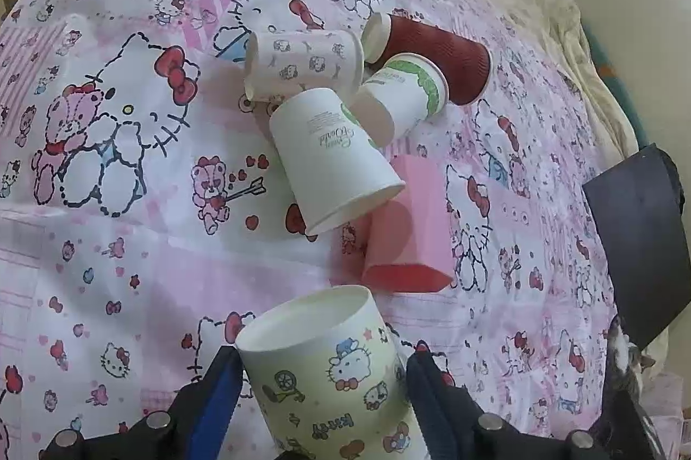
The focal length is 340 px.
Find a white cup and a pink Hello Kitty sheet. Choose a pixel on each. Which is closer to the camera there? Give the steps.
White cup: pixel (337, 172), depth ≈ 18.1 cm
Pink Hello Kitty sheet: pixel (111, 216), depth ≈ 15.7 cm
Compare the depths: 15.7 < 18.1
Closer to the camera: pink Hello Kitty sheet
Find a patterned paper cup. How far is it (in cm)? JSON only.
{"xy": [325, 371], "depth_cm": 9.8}
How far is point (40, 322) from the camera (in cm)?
12.8
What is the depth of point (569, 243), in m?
0.447
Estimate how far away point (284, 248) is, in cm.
22.3
